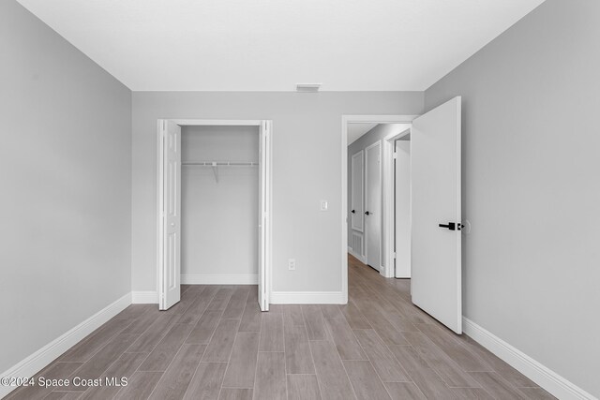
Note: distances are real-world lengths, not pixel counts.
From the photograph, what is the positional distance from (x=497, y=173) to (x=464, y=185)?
445 millimetres

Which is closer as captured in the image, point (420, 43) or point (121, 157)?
point (420, 43)

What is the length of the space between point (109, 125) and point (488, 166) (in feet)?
11.8

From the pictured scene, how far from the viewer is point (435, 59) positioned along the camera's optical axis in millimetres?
2904

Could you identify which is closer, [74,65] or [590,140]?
[590,140]

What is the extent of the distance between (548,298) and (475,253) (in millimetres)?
765

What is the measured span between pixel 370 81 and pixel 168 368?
326 cm

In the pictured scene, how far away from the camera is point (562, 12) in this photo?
1919 mm

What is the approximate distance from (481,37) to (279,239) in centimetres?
272

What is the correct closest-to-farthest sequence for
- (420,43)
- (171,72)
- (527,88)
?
(527,88)
(420,43)
(171,72)

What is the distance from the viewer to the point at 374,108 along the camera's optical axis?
3.72 meters

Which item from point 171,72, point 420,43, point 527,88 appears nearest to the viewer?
point 527,88

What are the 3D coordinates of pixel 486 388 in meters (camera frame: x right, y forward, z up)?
(1.21, 2.02, -1.22)

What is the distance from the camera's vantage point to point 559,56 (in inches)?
76.4

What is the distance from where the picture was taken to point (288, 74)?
3213mm

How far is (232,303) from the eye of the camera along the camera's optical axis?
143 inches

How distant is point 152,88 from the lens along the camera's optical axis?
3.60 metres

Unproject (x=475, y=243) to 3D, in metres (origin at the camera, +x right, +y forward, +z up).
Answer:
(1.56, 2.75, -0.38)

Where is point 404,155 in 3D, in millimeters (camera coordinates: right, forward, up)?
(1668, 4965, 703)

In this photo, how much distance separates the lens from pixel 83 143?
2758 mm

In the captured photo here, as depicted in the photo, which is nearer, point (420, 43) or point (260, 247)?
point (420, 43)

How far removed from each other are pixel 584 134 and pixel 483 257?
48.4 inches

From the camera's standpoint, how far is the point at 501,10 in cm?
215
